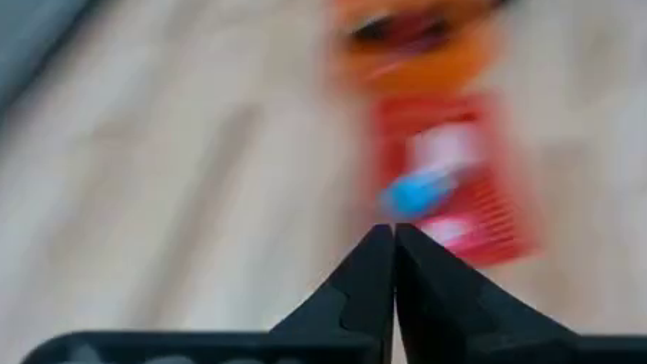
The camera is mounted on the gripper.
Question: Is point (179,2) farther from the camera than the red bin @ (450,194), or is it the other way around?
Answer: Point (179,2).

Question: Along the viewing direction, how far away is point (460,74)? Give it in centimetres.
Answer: 47.5 cm.

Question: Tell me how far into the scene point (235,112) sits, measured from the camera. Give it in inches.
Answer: 18.5 in.

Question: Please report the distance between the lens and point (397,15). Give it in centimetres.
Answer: 48.8 cm.

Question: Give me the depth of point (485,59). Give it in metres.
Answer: 0.487 m.

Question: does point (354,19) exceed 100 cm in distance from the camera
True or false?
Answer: False.

